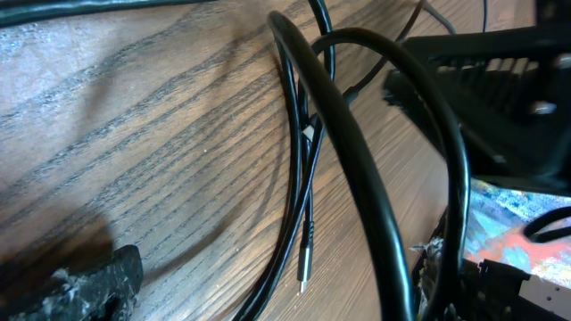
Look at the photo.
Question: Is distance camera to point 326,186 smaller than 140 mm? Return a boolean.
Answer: false

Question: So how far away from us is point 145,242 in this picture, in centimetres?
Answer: 10.8 cm

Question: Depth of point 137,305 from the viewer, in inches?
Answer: 4.4 in

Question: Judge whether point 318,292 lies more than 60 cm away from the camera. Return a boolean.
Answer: false

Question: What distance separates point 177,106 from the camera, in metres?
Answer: 0.105 m

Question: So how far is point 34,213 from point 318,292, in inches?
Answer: 8.1 in

